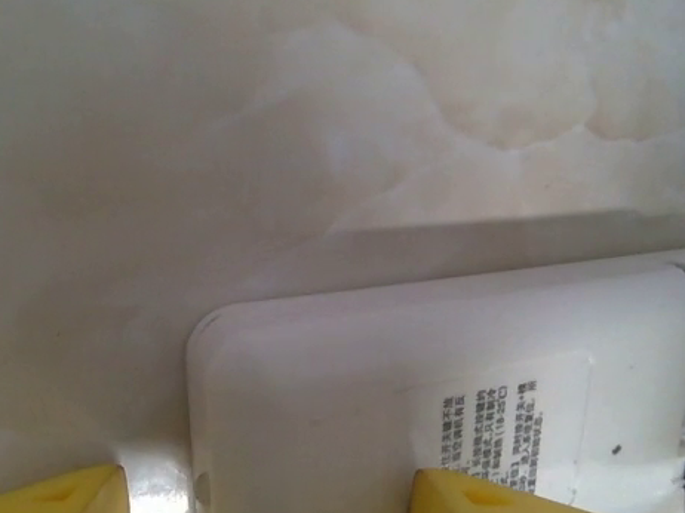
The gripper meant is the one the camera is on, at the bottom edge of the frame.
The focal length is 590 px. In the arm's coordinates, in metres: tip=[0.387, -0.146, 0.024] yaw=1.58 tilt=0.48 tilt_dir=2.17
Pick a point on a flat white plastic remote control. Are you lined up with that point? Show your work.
Flat white plastic remote control: at (395, 366)
Where the gripper would land: (271, 495)
Offset right in the picture: about 0.016 m
Offset up in the picture: about 0.023 m
Picture right, in the arm's axes = (cos(yaw), sin(yaw)) = (cos(1.58), sin(1.58)) = (-0.009, 1.000)
Picture up, in the arm's axes = (-sin(yaw), cos(yaw)) = (-1.000, -0.009)
Move = offset right * picture right + offset up * picture up = 0.016 * (-0.009, 1.000) + 0.023 * (-1.000, -0.009) = (-0.023, 0.016) m
New position = tip + move = (0.387, -0.146) + (-0.023, 0.016) = (0.364, -0.130) m
Distance to move = sqrt((-0.023)^2 + 0.016^2) = 0.028 m
Lined up (within 0.02 m)? 0.028 >= 0.02, so no
